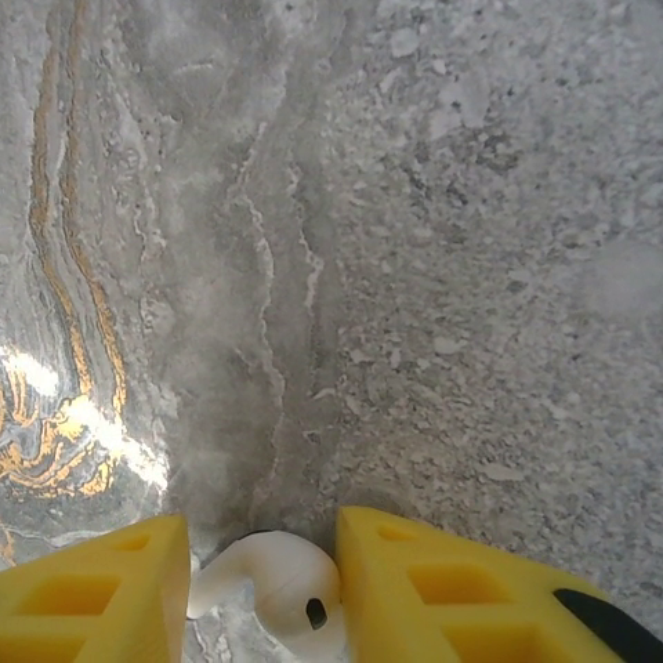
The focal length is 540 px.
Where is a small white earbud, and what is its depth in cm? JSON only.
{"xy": [296, 579], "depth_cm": 8.8}
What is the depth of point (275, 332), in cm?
9.1
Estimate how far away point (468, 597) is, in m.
0.072
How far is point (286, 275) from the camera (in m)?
0.089
